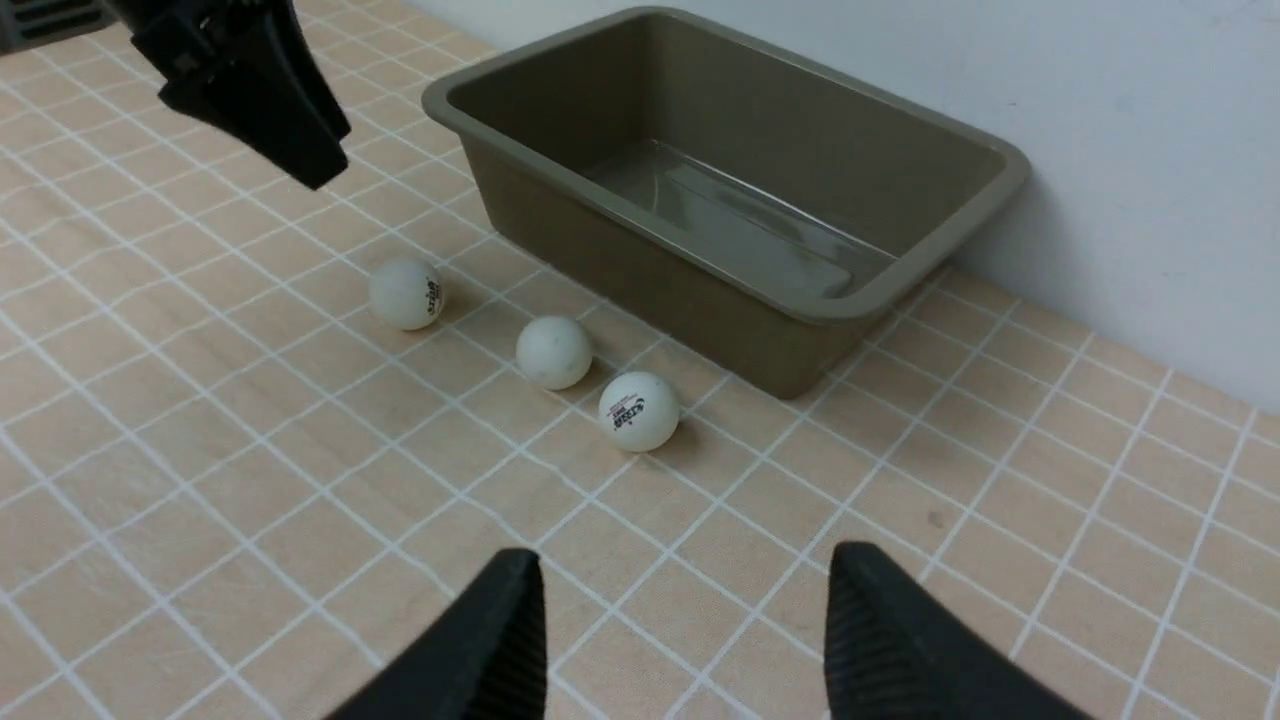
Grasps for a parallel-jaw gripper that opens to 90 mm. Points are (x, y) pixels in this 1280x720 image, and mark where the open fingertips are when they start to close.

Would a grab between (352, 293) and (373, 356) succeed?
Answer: No

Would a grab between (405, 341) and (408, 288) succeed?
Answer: Yes

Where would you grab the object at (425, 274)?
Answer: [[360, 306], [459, 306]]

